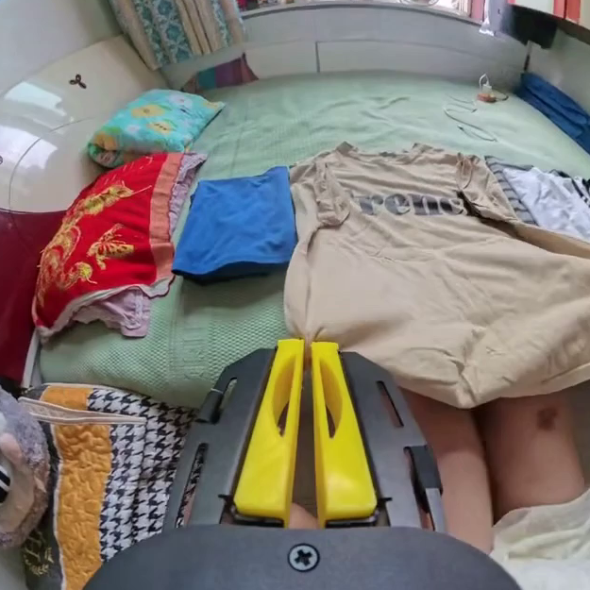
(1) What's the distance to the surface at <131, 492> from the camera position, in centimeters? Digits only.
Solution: 44.6
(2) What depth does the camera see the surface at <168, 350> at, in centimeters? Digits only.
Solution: 61.3
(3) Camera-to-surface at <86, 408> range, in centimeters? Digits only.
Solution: 53.9
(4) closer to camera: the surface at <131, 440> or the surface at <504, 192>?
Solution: surface at <131, 440>
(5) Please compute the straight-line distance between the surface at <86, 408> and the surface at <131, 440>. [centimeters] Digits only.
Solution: 17.5
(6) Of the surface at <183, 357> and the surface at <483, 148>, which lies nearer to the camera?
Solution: surface at <183, 357>
